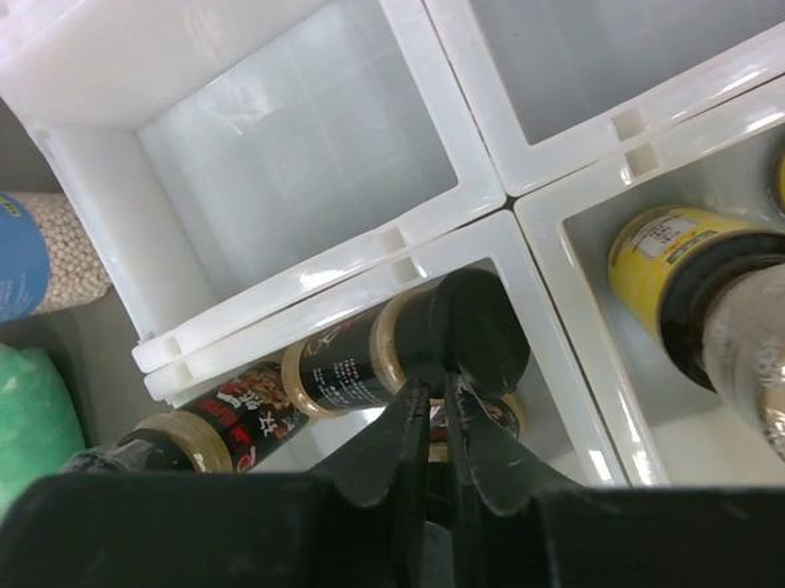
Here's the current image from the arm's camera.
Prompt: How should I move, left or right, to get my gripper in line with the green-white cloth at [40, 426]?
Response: Left

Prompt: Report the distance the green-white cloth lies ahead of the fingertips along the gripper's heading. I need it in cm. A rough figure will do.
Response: 4 cm

